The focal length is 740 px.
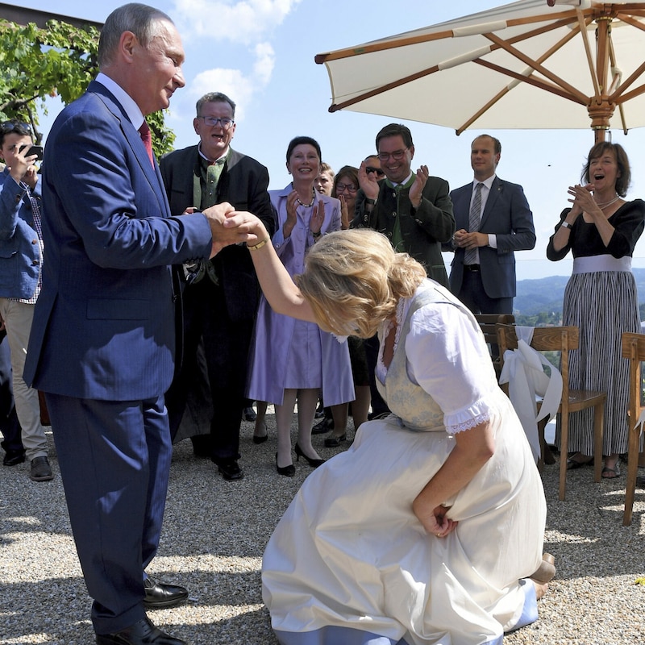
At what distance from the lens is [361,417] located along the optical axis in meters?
5.90

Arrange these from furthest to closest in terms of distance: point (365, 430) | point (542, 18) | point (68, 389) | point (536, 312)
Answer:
point (536, 312) → point (542, 18) → point (365, 430) → point (68, 389)

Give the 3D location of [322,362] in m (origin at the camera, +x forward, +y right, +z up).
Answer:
(5.06, 0.00, -0.27)

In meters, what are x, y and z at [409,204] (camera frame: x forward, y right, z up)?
(5.27, 0.62, 0.84)

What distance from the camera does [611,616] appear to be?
283 centimetres

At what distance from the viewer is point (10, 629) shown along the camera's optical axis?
2.76 m

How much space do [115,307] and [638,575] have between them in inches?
99.3

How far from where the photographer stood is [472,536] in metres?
2.49

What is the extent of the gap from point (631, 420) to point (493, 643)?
1.95 m

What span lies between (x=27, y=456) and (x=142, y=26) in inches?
144

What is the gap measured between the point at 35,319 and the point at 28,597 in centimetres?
136

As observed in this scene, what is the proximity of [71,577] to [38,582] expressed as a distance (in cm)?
14

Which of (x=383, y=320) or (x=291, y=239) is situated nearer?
(x=383, y=320)

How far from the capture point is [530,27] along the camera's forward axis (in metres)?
5.41

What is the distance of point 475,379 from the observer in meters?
2.30

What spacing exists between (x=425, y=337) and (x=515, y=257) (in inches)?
152

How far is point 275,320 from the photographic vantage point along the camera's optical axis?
511 centimetres

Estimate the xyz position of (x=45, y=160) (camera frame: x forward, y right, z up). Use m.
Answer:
(2.28, -0.86, 0.50)

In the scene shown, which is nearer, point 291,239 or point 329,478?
point 329,478

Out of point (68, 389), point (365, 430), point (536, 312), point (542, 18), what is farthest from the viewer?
point (536, 312)

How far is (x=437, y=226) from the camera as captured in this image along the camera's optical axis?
16.8ft

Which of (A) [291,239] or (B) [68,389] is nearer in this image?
(B) [68,389]

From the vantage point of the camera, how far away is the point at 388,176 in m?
5.33
